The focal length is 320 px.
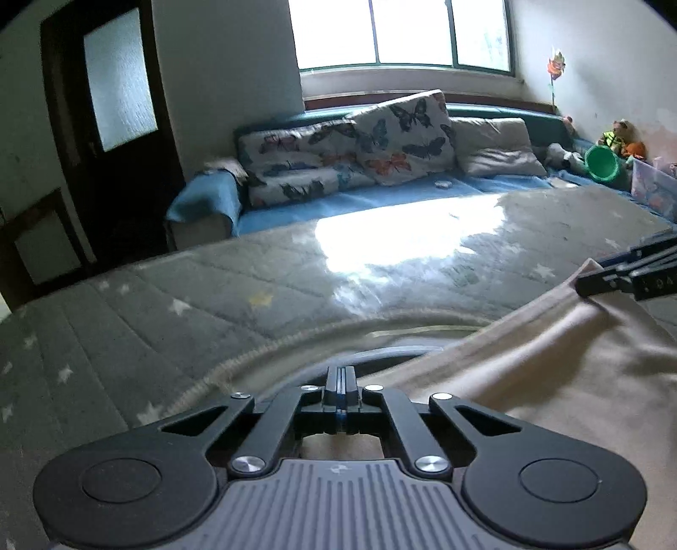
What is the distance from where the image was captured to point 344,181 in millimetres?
1429

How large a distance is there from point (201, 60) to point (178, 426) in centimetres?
194.4

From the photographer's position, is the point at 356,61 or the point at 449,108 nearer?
the point at 449,108

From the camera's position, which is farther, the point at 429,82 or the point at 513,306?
the point at 429,82

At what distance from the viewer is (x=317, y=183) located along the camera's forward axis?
4.577ft

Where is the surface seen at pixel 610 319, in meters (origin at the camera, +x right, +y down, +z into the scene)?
(0.214, 0.017, 0.180)

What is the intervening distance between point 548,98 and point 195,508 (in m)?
3.11

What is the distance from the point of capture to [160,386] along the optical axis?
19.2 centimetres

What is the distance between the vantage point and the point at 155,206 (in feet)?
5.96

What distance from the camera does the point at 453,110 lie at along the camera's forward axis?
1607 millimetres

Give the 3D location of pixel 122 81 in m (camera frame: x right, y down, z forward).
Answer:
(-1.539, -1.526, 1.407)

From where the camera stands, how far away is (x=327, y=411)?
11.0cm

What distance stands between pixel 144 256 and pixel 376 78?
84.62 inches

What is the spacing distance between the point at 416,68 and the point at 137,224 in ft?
7.96

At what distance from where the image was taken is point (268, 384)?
0.624 feet

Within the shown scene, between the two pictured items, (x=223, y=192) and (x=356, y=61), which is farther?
(x=356, y=61)

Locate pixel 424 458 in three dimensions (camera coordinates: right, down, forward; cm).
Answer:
(1.9, 3.7, 6.4)

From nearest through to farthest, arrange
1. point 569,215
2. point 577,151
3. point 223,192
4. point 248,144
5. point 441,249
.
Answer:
point 441,249
point 569,215
point 223,192
point 248,144
point 577,151

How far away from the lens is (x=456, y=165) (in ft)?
5.27

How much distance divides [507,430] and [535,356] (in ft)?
0.42

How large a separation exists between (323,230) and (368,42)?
99.50 inches

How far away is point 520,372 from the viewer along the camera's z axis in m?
0.17

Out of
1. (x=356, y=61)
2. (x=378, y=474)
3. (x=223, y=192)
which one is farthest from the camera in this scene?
(x=356, y=61)
